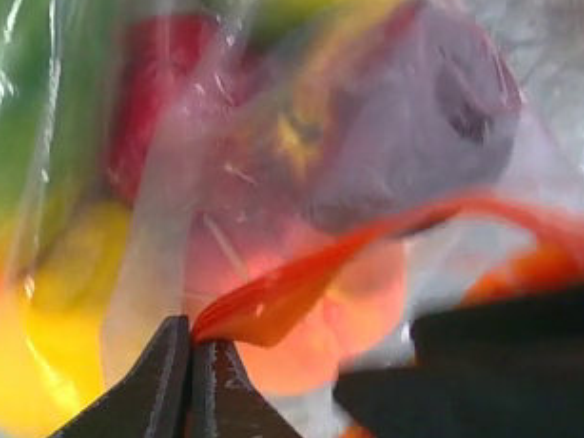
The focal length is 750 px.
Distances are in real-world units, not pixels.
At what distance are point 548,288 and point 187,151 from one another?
0.354 feet

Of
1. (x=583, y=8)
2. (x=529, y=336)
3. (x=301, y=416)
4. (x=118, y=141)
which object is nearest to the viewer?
(x=529, y=336)

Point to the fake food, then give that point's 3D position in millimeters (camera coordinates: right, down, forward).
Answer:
[6,94], at (-75, -33, 192)

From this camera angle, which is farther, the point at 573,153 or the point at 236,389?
the point at 573,153

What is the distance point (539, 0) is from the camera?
13.99 inches

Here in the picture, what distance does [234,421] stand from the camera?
91mm

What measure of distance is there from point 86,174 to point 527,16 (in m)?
0.231

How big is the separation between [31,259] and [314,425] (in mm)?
183

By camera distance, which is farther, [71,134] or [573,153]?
[573,153]

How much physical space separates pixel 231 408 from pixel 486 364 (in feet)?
0.241

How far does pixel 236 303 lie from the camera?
0.454ft

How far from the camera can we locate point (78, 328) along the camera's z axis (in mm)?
214

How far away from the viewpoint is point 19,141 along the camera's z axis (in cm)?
19.8

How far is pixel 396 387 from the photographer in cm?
16.7

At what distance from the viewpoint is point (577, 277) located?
7.10 inches

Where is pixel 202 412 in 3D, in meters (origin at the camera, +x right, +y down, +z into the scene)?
(-0.012, 0.025, 0.097)

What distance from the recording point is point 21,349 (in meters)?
0.206

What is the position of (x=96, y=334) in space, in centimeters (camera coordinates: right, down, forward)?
(-5.8, 3.4, 21.6)
